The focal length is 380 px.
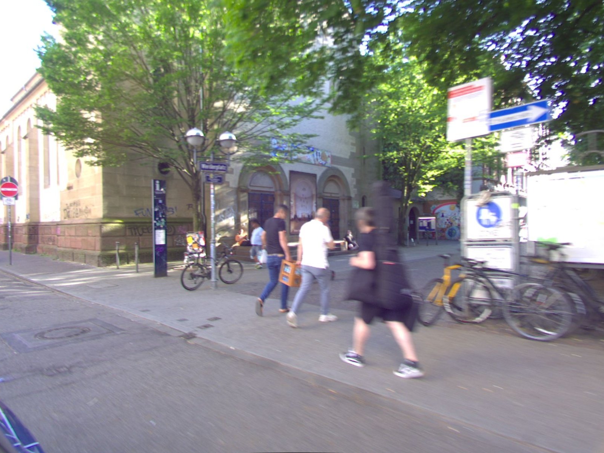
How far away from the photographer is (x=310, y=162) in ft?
68.9

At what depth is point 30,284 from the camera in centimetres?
971

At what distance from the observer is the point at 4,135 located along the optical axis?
27.1 m

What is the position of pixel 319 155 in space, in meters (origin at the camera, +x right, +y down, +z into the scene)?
(1.02, -3.94, 21.56)

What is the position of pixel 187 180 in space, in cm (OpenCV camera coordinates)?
(-404, -157, 1323)

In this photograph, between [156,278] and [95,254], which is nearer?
[156,278]

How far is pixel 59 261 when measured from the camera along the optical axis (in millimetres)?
14892

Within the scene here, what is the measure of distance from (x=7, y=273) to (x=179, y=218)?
608cm

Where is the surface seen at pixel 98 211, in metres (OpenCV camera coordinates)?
(-7.54, -0.52, 13.91)

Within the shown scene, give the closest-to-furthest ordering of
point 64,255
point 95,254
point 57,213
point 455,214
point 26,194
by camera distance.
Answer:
point 95,254, point 64,255, point 57,213, point 26,194, point 455,214

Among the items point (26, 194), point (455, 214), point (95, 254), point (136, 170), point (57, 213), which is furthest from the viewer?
point (455, 214)

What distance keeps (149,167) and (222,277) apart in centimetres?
761

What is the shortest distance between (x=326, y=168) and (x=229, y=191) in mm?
7180

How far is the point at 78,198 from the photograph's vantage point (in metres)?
15.4

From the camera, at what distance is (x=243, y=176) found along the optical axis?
1737cm

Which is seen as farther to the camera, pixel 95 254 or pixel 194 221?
pixel 194 221

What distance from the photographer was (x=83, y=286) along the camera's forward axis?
29.6 ft

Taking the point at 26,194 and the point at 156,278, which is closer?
the point at 156,278

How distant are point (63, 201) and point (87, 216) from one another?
3.07m

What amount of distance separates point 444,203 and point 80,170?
2840 centimetres

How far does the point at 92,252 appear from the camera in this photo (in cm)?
1370

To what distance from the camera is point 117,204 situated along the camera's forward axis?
1416cm

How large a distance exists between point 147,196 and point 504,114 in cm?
1319
